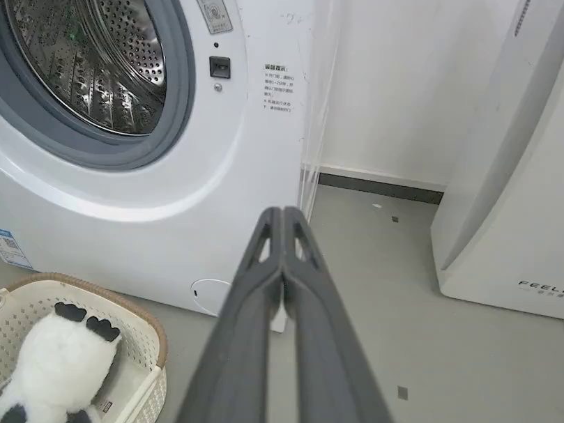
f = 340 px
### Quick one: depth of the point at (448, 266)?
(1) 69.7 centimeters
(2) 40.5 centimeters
1

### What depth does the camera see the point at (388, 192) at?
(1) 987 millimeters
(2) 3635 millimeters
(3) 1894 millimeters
1

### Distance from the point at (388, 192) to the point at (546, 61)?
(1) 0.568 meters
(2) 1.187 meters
1

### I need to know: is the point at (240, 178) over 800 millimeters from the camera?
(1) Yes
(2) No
2

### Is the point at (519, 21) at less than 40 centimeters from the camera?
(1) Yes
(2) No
2

